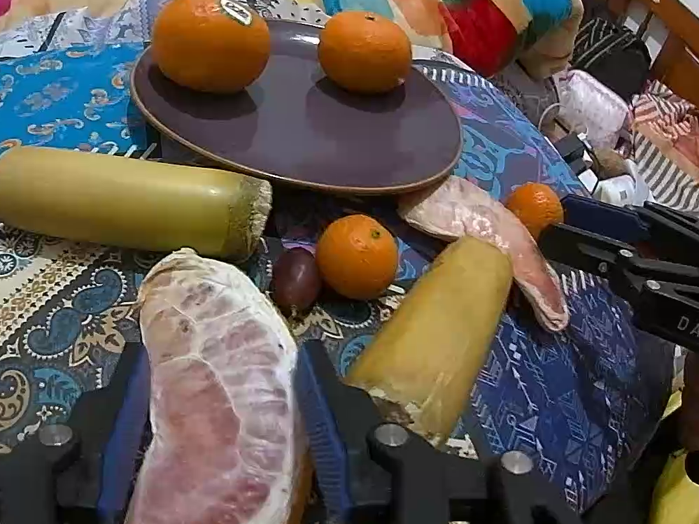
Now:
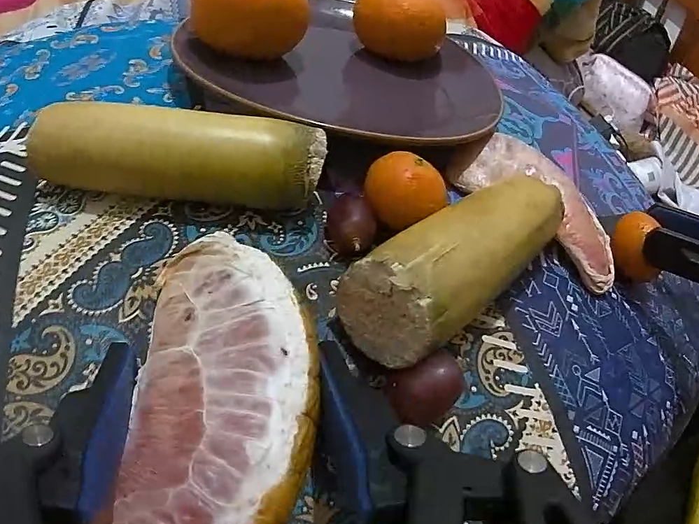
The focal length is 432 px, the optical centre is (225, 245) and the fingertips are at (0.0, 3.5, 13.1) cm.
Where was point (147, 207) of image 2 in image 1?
[99, 253]
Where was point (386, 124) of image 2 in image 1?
[338, 171]
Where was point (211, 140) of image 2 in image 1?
[159, 192]
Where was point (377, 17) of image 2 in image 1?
[340, 50]
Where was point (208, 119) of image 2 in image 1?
[157, 169]
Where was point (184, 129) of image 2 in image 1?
[134, 179]
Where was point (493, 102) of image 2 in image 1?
[453, 141]
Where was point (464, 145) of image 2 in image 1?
[417, 190]
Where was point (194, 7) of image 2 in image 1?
[156, 38]
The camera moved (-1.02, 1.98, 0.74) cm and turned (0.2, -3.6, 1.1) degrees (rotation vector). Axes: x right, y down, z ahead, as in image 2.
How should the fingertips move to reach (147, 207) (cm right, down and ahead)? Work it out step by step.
Same point in image 1: (99, 253)
Lens distortion: small
With the camera's turn undone = (99, 253) rotated by (-0.2, 3.6, -1.1) degrees = (128, 256)
Parallax in y = 256 - 207 = 49 px
Pixels from centre = 256 - 245 = 11 px
Depth = (focal length * move down - pixels from centre * move ahead) / parallax = (432 * 1.98 - 11 * 0.74) / 49 = (855.36 - 8.14) / 49 = 847.22 / 49 = 17.3 cm
Right of the camera = (x - centre x) * depth / focal length = (147 - 225) * 17.3 / 432 = -3.1 cm
Down from the camera = (y - centre y) * depth / focal length = (207 - 245) * 17.3 / 432 = -1.5 cm
From the fingertips = (right, down, depth) - fingertips = (-3.1, -1.5, 17.3) - (0.0, 3.5, 13.1) = (-3.1, -5.0, 4.2) cm
Between the fingers? no
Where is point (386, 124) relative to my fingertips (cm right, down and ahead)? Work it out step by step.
Same point in image 1: (338, 171)
Lens distortion: too large to triangulate
Depth by eye: about 19.4 cm
Right of the camera: about 7.9 cm
Down from the camera: about -5.9 cm
From the fingertips = (right, down, depth) - fingertips = (7.9, -5.9, 19.4) - (0.0, 3.5, 13.1) = (7.9, -9.4, 6.3) cm
Between the fingers? no
